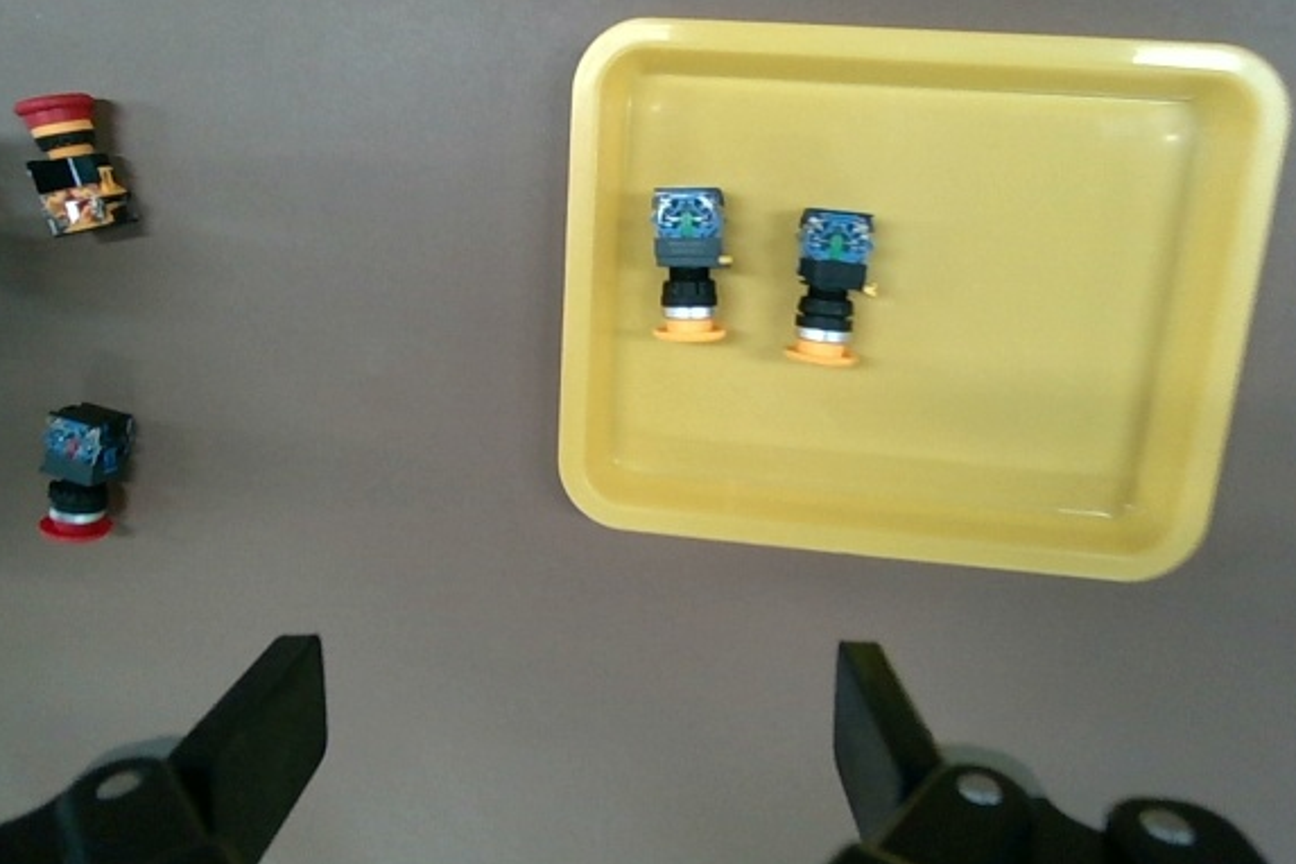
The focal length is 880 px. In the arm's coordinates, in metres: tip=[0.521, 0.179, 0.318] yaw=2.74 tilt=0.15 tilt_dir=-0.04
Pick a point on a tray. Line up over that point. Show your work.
Tray: at (1066, 193)
Going straight down, the gripper lands at: (707, 354)
Offset right in the image ≈ 0.181 m
Offset up in the image ≈ 0.086 m
Image right, in the arm's axes = (cos(yaw), sin(yaw)) = (cos(2.74), sin(2.74)) = (-0.920, 0.391)
Image up, in the arm's axes = (-sin(yaw), cos(yaw)) = (-0.391, -0.920)
Move = offset right * image right + offset up * image up = 0.181 * (-0.920, 0.391) + 0.086 * (-0.391, -0.920) = (-0.200, -0.008) m
Goal = tip + move = (0.521, 0.179) + (-0.200, -0.008) = (0.321, 0.171) m
Length of the move = sqrt((-0.200)^2 + (-0.008)^2) = 0.200 m
Lined up already (within 0.02 m)? 0.200 >= 0.02, so no
